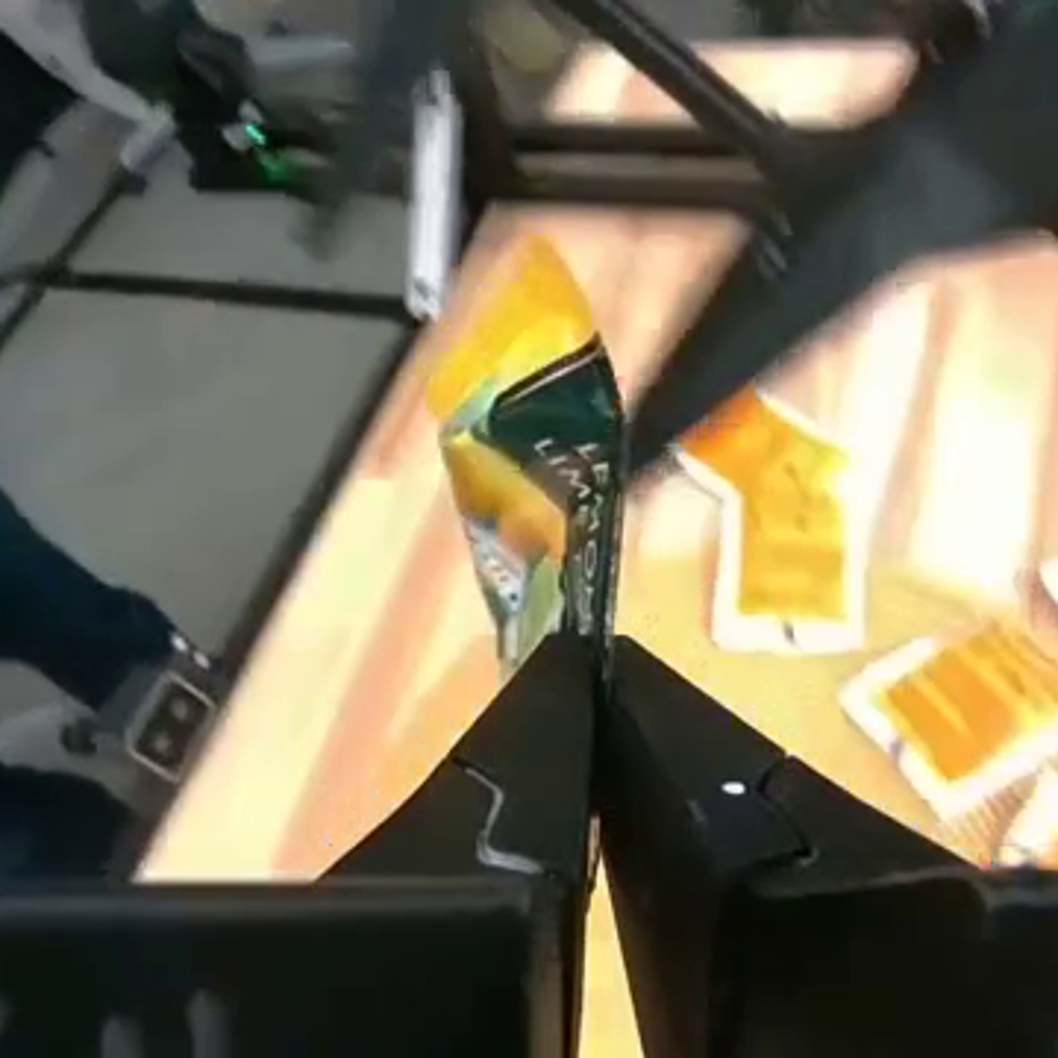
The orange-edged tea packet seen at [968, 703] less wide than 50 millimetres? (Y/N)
N
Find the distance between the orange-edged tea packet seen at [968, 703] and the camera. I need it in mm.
409 millimetres
